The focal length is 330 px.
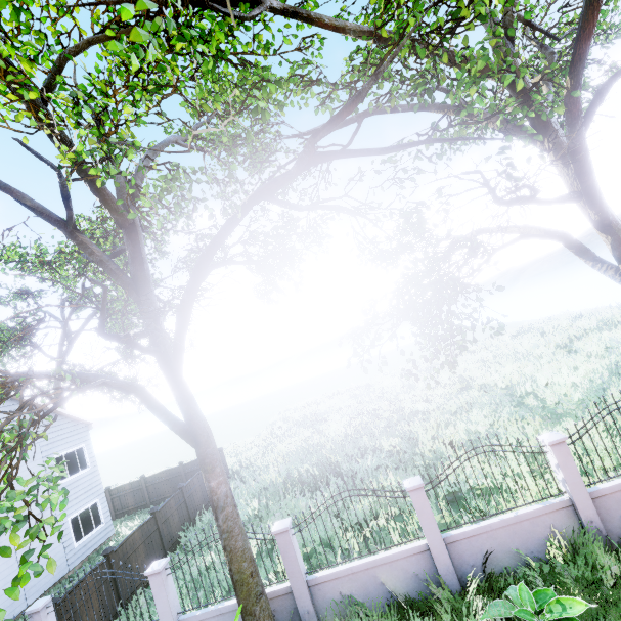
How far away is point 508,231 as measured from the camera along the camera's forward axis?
9017 mm

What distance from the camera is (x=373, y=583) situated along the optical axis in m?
7.56

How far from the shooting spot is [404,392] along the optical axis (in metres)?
26.9

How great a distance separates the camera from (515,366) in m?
23.2

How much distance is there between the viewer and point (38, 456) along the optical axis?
1549cm

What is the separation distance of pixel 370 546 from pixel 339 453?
7785mm

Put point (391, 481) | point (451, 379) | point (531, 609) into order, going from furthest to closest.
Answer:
point (451, 379), point (391, 481), point (531, 609)

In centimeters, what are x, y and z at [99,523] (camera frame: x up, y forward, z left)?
(-1128, 1741, 1117)

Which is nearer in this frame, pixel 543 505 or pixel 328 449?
pixel 543 505

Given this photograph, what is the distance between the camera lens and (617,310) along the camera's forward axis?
2812 centimetres

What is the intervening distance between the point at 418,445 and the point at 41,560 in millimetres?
17301

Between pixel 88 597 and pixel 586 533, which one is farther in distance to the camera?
pixel 88 597

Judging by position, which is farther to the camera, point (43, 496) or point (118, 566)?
point (118, 566)

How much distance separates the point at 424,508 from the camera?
294 inches

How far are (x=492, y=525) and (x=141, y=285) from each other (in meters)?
9.69

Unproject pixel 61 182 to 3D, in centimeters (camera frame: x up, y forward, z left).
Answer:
(231, 590, 450)

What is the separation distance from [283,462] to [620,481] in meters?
14.5

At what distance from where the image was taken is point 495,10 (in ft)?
11.7

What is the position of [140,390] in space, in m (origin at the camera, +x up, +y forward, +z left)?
(-1.83, 7.50, 3.89)

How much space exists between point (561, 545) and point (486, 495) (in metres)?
3.45

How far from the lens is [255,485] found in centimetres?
1703

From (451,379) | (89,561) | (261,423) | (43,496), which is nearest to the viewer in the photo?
(43,496)

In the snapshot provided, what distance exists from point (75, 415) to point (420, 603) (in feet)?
61.0
